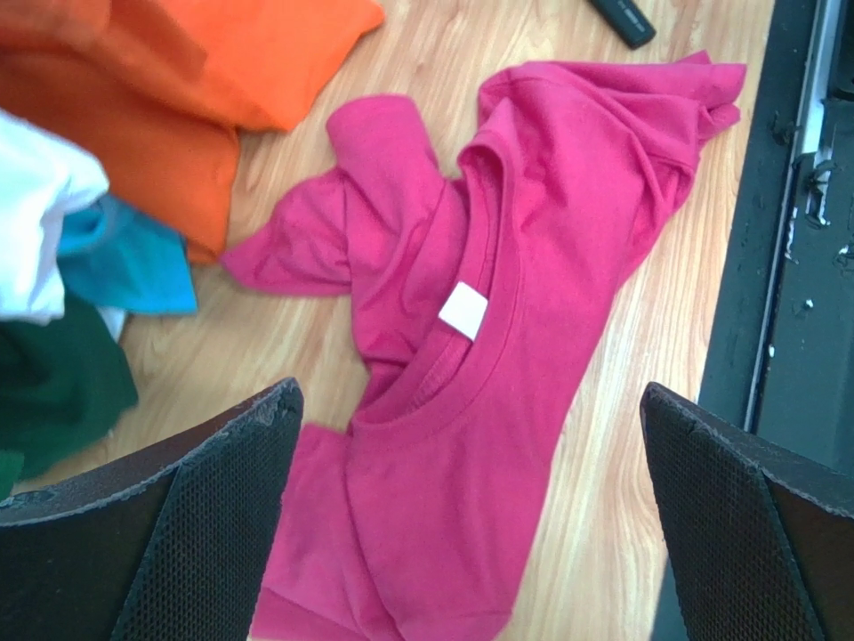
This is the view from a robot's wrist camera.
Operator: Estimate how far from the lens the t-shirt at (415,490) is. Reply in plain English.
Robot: About 0.345 m from the camera.
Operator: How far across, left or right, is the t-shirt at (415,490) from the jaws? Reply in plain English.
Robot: 0.034 m left, approximately.
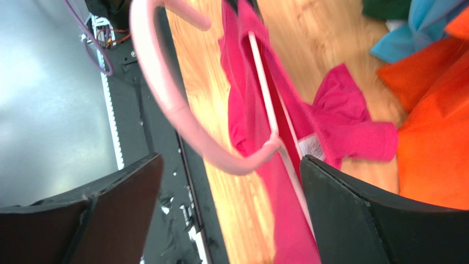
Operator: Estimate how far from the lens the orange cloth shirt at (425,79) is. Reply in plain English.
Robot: About 0.365 m from the camera.
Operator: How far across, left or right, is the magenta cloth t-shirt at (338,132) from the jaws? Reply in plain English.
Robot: 0.173 m right, approximately.
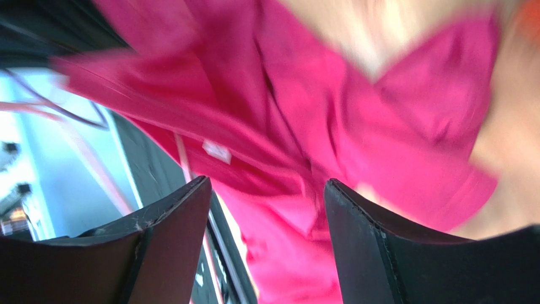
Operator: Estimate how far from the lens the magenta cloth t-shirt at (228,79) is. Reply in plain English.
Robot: About 0.285 m from the camera.
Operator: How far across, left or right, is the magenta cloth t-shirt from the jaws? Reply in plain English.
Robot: 0.040 m left, approximately.
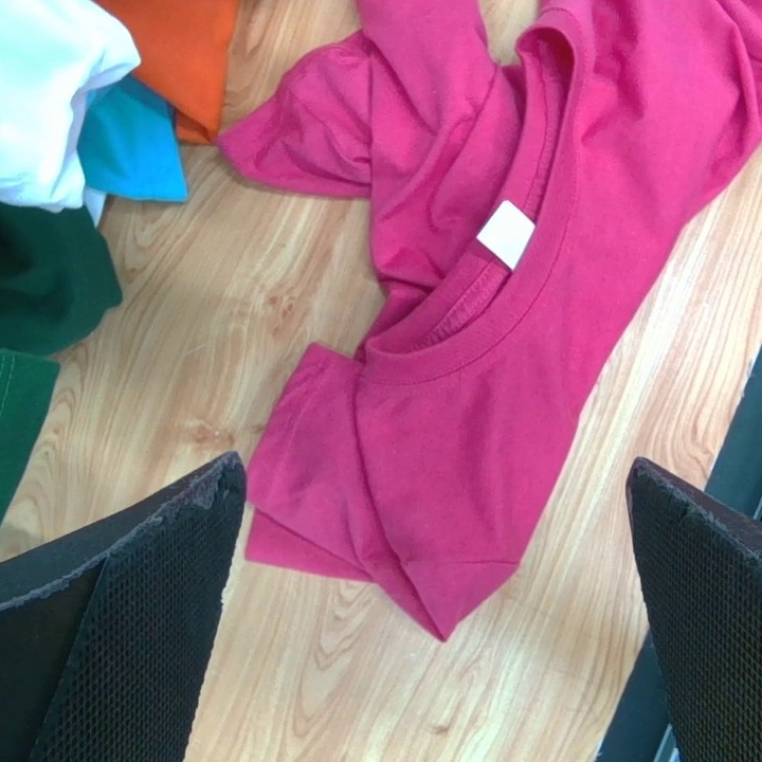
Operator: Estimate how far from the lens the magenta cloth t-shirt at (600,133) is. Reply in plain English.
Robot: About 0.374 m from the camera.
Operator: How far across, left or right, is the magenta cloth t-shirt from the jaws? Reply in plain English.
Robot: 0.087 m right, approximately.
